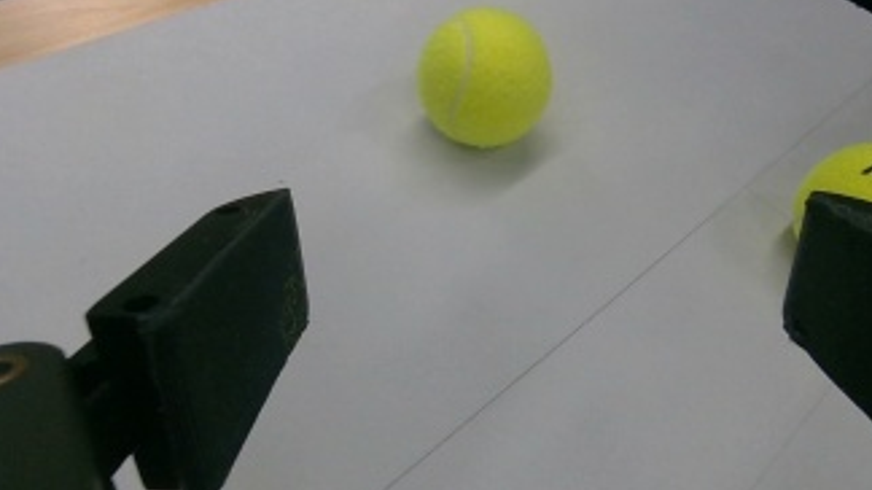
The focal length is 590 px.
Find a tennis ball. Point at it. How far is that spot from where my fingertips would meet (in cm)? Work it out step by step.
Where the fingertips would meet: pixel (534, 246), depth ≈ 10.8 cm
Tennis ball: pixel (483, 68), depth ≈ 26.2 cm
Forward = object depth - fingertip depth = 26.2 - 10.8 = 15.4 cm
Right of the fingertips ≈ -1.6 cm
Down from the fingertips ≈ -8.7 cm
Straight-line distance = sqrt(forward^2 + right^2 + down^2) = sqrt(15.4^2 + (-1.6)^2 + (-8.7)^2) = 17.8 cm
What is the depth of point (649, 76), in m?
0.364
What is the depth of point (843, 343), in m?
0.087
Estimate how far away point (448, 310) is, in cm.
25.1
